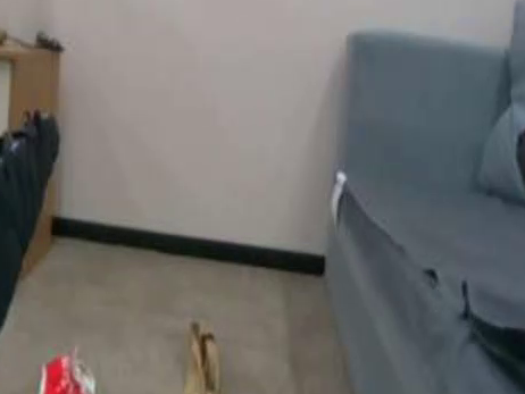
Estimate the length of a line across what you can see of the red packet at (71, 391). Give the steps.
True size: about 10.0 cm
Endpoints: (39, 391), (96, 391)
Size in the image = 96 - 39 = 57 px
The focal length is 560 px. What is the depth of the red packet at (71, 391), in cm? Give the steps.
Depth = focal length * true size / size in the image = 560 * 10.0 / 57 = 98.2 cm
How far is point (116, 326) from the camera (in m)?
1.280
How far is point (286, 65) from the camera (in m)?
1.684
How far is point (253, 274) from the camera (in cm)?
167.5
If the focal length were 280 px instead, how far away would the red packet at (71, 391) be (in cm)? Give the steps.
Depth = focal length * true size / size in the image = 280 * 10.0 / 57 = 49.1 cm
